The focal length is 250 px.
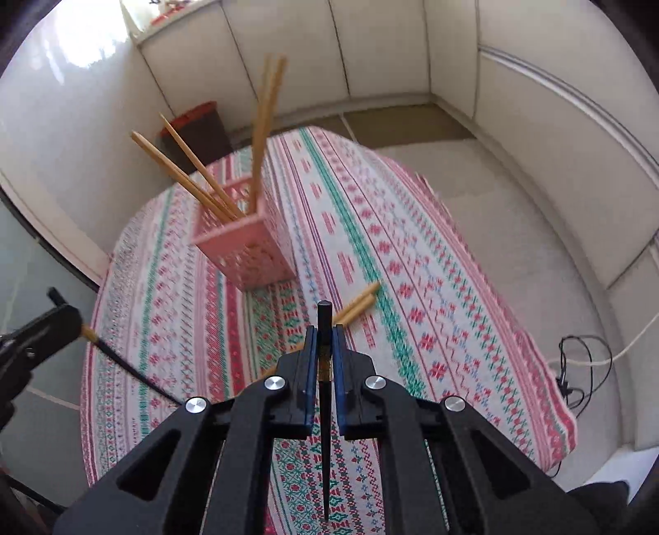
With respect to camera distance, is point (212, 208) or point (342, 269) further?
point (342, 269)

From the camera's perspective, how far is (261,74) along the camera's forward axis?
80.1cm

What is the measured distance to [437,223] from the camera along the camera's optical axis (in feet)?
0.908

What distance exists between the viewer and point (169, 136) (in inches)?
28.26

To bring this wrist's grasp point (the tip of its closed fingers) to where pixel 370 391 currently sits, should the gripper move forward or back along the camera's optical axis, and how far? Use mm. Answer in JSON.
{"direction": "back", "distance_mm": 58}

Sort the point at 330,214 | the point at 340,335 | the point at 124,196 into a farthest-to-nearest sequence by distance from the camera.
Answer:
1. the point at 124,196
2. the point at 330,214
3. the point at 340,335

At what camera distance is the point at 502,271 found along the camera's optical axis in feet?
1.603

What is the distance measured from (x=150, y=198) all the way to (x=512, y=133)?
120.9 centimetres

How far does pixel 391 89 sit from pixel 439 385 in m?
1.213

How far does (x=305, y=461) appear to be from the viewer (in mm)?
173

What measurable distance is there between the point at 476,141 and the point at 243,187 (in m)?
0.958

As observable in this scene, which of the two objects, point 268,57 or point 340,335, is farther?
point 268,57

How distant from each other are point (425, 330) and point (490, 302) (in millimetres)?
76

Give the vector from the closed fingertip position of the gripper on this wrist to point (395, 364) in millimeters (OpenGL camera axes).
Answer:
(60, -44, -77)

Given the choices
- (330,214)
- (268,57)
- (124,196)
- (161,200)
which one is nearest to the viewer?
(330,214)

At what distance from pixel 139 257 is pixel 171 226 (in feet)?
0.278

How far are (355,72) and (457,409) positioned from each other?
3.931 feet

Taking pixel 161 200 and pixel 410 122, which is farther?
pixel 410 122

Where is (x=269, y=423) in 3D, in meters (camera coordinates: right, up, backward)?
(-0.016, -0.044, -0.063)

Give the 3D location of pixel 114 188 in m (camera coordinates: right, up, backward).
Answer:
(-0.633, 0.250, -0.534)

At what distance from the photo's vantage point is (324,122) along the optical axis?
101.9cm

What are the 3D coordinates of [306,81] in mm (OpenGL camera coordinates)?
(-82, 819, -864)

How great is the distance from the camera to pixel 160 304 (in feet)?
0.981

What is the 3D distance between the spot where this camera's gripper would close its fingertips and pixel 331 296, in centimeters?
12.8

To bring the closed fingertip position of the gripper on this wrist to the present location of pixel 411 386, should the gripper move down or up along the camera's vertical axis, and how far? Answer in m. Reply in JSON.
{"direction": "down", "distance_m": 0.061}

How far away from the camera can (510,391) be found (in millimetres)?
162

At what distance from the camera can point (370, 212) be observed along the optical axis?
0.306 metres
